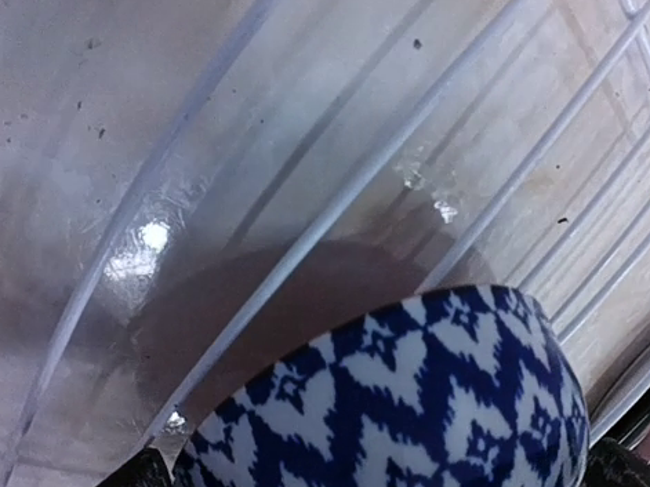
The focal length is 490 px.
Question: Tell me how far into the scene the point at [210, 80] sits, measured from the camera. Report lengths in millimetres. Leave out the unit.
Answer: 81

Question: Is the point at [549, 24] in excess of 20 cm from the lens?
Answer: no

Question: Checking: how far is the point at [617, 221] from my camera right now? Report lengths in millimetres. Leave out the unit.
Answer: 164

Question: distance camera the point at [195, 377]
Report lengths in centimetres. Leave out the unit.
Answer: 12.1

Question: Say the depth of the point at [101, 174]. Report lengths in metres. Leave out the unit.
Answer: 0.083

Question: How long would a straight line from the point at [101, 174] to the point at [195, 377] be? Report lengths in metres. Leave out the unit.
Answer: 0.061

